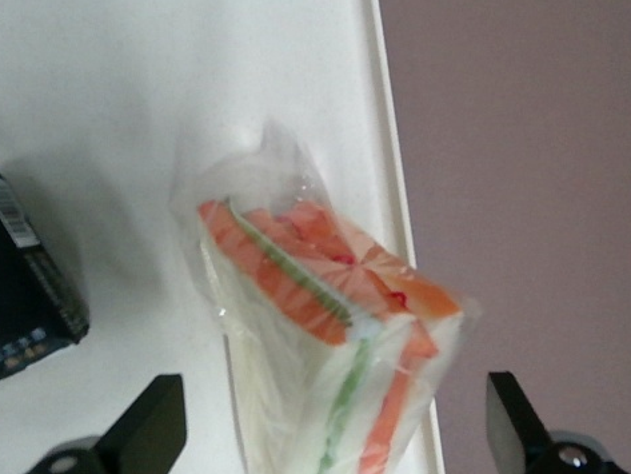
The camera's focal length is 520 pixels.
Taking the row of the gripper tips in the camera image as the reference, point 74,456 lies below it.
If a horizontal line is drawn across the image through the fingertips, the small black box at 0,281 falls above it.
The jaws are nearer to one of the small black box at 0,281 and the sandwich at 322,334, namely the sandwich.
